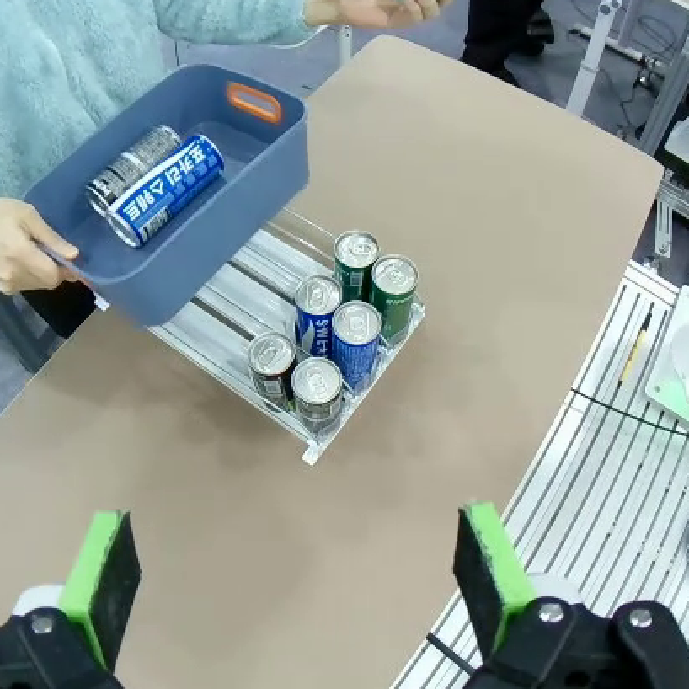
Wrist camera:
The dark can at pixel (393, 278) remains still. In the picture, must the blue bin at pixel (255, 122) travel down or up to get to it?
down
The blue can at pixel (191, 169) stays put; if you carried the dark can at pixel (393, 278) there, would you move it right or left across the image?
left
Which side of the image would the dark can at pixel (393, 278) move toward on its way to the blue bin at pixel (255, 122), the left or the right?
left
